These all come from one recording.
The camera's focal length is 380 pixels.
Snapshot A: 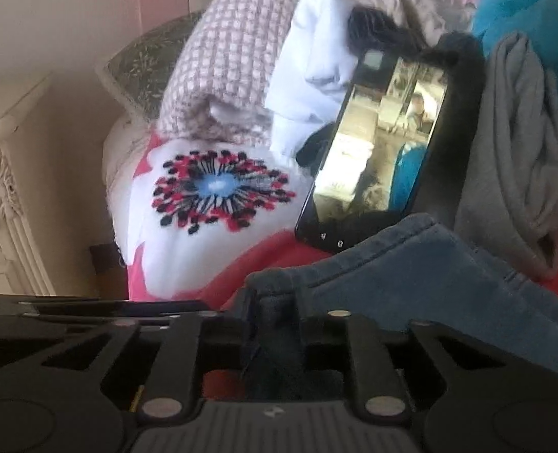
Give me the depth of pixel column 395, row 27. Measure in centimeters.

25.7 centimetres.

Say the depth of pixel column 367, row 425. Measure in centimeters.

5.5 centimetres.

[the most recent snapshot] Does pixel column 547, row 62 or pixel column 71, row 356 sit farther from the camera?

Pixel column 547, row 62.

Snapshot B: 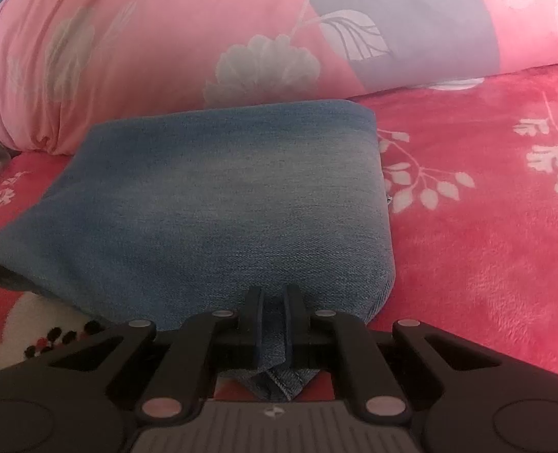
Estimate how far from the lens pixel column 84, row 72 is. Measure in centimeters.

33.4 centimetres.

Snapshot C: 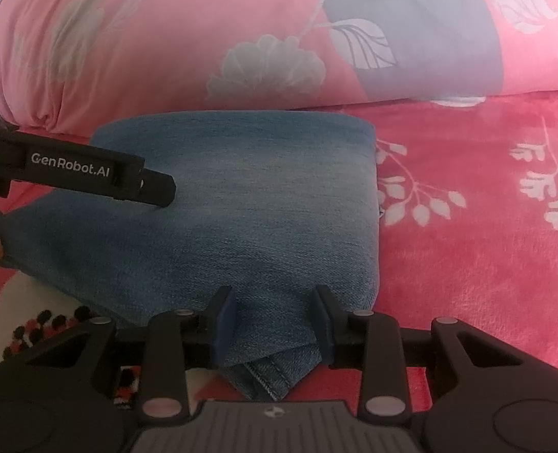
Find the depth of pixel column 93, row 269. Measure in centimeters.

18.0 centimetres.

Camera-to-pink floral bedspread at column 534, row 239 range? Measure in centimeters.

18.5 centimetres.

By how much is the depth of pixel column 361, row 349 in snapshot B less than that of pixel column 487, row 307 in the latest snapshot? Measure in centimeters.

8.2 centimetres.

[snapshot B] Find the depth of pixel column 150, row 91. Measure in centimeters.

33.4 centimetres.

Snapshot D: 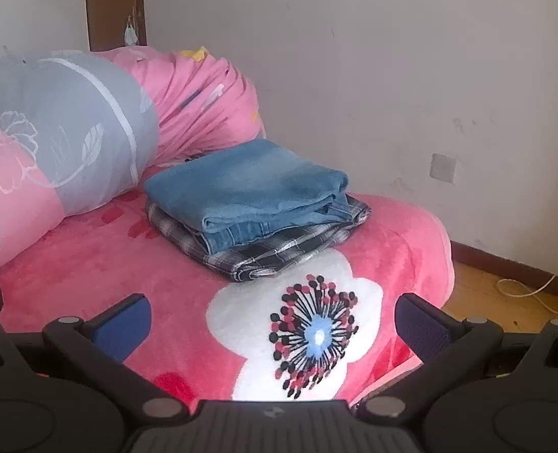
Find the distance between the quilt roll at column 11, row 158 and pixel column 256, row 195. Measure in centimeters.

30.3 centimetres.

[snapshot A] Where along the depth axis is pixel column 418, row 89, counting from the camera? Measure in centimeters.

24.6 centimetres.

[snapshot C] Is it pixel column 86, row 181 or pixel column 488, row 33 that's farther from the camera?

Pixel column 488, row 33.

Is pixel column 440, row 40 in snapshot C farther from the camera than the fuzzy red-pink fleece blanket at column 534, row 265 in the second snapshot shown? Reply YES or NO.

YES.

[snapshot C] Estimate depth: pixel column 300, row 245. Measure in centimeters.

18.1 centimetres.

